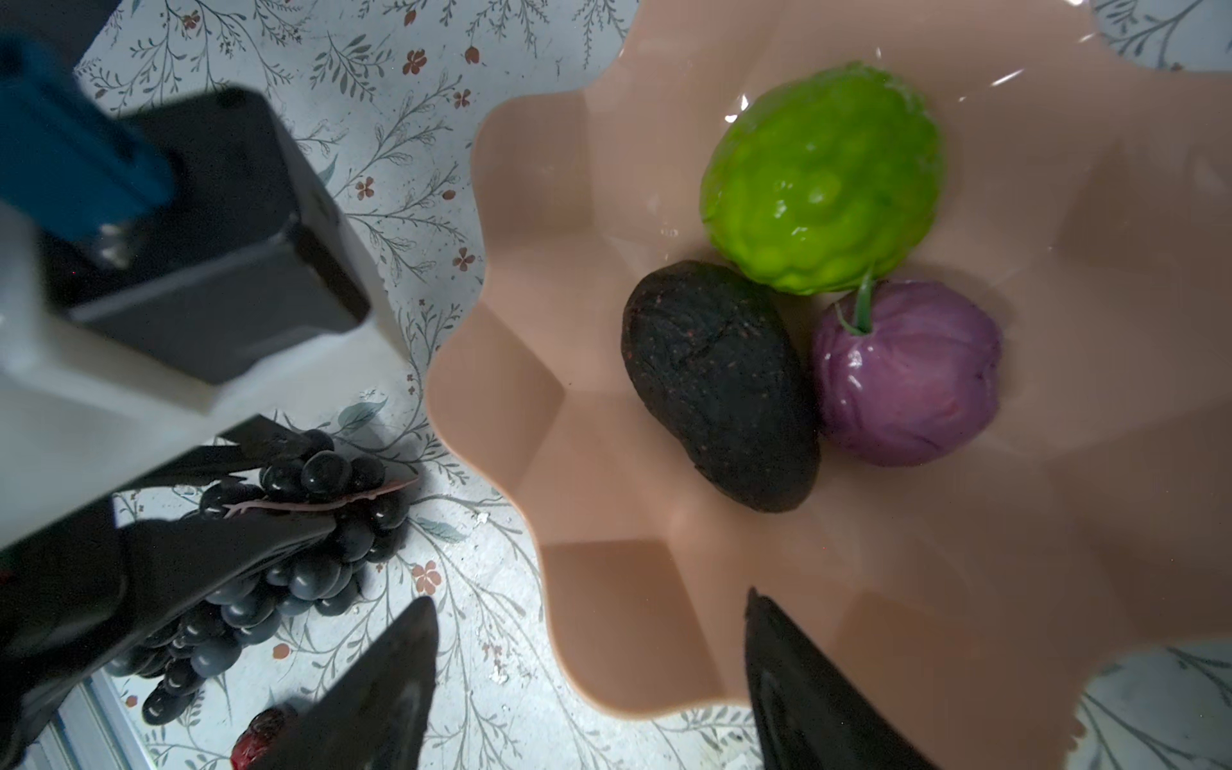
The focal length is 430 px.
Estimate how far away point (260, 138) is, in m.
0.07
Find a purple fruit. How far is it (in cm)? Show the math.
Pixel: (905, 380)
Edges: (906, 282), (906, 465)
Size in pixels = 465 - 282 = 183 px
Physical size ≈ 5.4 cm
Depth = focal length × physical size / size in pixels = 430 × 5.4 / 183 = 12.7 cm
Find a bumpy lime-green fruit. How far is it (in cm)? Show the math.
Pixel: (828, 169)
Edges: (783, 85), (862, 276)
Size in pixels = √((862 - 783)² + (276 - 85)²) = 207 px
Physical size ≈ 6.0 cm
Depth = focal length × physical size / size in pixels = 430 × 6.0 / 207 = 12.5 cm
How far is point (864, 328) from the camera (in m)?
0.13
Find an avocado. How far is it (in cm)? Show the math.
Pixel: (712, 362)
Edges: (657, 419), (798, 356)
Size in pixels = √((798 - 657)² + (419 - 356)²) = 154 px
Physical size ≈ 5.0 cm
Depth = focal length × physical size / size in pixels = 430 × 5.0 / 154 = 14.0 cm
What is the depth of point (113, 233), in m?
0.07
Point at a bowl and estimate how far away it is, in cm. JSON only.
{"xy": [969, 575], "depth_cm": 13.4}
